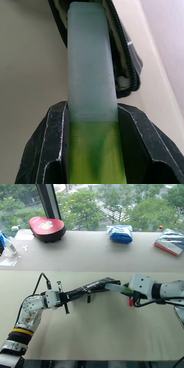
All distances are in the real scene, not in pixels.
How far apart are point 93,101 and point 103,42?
0.109 ft

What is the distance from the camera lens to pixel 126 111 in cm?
8.3

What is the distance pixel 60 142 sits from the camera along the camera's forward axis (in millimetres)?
62

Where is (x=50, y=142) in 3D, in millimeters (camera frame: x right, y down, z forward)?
(-14, 17, 62)

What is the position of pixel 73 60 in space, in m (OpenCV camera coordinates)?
(-0.009, -0.016, 0.095)

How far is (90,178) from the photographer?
7.7 centimetres

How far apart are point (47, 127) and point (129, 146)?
0.033 m

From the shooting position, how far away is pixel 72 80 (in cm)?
9.2

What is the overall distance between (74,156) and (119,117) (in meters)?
0.027

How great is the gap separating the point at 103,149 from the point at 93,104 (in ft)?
0.065

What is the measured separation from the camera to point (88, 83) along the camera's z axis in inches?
3.59

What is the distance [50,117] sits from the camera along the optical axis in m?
0.076

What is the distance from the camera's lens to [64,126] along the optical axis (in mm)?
73

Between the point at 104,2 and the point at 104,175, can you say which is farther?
the point at 104,2

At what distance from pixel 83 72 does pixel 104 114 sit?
23 mm

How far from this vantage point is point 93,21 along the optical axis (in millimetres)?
104

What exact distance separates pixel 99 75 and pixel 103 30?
27mm

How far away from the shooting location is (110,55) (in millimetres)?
99

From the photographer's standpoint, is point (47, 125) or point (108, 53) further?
point (108, 53)

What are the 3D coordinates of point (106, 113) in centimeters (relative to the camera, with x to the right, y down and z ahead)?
(0.7, 1.0, 8.7)

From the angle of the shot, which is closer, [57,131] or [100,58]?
[57,131]
